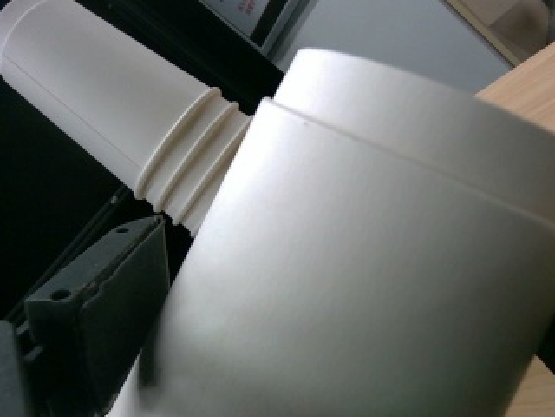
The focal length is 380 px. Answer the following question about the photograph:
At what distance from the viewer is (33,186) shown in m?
1.269

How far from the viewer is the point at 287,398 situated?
0.061 meters

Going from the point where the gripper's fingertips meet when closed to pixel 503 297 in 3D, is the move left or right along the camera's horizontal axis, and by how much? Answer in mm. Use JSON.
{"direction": "right", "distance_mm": 21}

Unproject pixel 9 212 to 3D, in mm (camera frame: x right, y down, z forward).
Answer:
(-844, 13, 1226)

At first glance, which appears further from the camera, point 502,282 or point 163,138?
point 163,138

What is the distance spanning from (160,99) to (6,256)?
1267mm

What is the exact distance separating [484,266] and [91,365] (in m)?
0.065

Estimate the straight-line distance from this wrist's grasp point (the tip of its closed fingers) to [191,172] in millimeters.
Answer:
126

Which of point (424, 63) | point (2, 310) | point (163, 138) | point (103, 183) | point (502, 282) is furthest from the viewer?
point (424, 63)

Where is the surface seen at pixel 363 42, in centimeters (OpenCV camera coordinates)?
(36.7, -70.5, 158.1)

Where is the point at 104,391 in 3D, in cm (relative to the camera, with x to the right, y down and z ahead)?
(-3.0, 3.2, 6.7)

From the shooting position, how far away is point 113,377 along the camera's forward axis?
6.9 cm

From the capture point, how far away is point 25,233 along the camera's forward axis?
1232mm

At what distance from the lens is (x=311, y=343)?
2.32 inches

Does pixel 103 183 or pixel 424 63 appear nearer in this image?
pixel 103 183

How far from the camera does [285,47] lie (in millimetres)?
1762

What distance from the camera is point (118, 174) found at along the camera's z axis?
232mm

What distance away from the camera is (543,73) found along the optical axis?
1.211 ft

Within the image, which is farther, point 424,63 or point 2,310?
point 424,63

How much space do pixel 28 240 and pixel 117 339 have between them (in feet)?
4.560

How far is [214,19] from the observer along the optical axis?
4.974ft

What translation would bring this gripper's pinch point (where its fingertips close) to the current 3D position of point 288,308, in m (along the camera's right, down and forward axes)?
(-0.013, 0.009, -0.052)

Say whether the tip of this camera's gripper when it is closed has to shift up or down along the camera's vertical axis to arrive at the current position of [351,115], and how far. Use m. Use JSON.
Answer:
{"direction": "up", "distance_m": 0.020}

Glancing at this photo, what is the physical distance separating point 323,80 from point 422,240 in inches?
1.11

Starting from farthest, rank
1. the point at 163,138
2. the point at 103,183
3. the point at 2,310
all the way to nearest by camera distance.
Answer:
the point at 103,183
the point at 2,310
the point at 163,138
